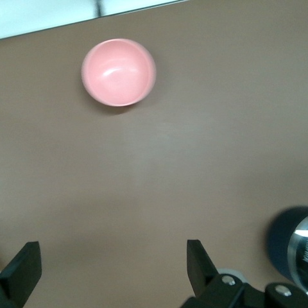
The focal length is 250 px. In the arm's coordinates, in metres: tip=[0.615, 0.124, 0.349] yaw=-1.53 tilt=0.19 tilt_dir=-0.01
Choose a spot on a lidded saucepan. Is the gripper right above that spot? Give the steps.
Lidded saucepan: at (303, 247)
Where the gripper would land: (122, 195)
Gap right in the image ~ 0.331 m
Gap up in the image ~ -0.095 m
Image right, in the arm's axes = (cos(yaw), sin(yaw)) = (cos(-1.53), sin(-1.53)) = (0.041, -0.999)
Image up, in the arm's axes = (-sin(yaw), cos(yaw)) = (0.999, 0.041)
Move = gap right * image right + gap up * image up = 0.331 * (0.041, -0.999) + (-0.095) * (0.999, 0.041) = (-0.081, -0.335) m
Target = tip + move = (0.615, 0.124) + (-0.081, -0.335) = (0.534, -0.211) m
Length of the move = sqrt((-0.081)**2 + (-0.335)**2) = 0.345 m
Lined up (within 0.02 m)? 0.345 >= 0.02, so no
